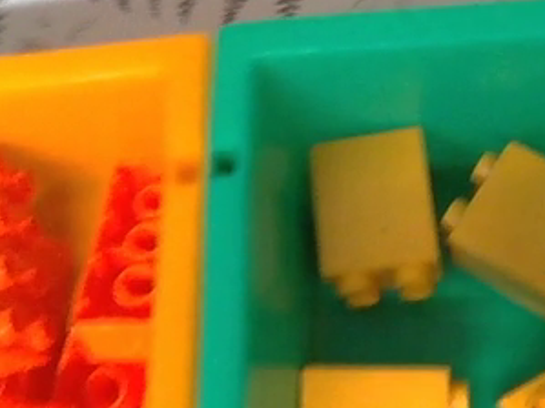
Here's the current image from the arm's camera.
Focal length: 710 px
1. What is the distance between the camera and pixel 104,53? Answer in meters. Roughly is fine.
Close to 0.18 meters.
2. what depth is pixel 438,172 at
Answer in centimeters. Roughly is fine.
Roughly 22 centimeters from the viewpoint.
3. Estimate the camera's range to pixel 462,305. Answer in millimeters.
Close to 210 millimeters.
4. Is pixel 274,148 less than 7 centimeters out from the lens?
No.
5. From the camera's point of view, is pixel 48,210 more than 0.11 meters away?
Yes.
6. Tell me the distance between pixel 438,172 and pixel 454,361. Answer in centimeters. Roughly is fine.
About 6 centimeters.
